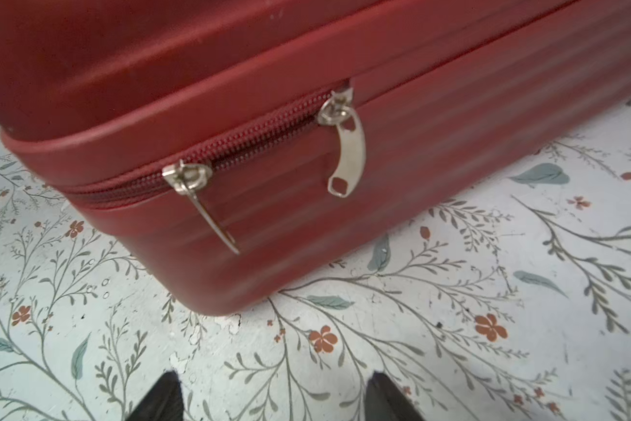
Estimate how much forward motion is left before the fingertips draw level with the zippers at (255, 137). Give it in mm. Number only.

42

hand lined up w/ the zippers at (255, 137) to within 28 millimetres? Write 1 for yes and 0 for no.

0

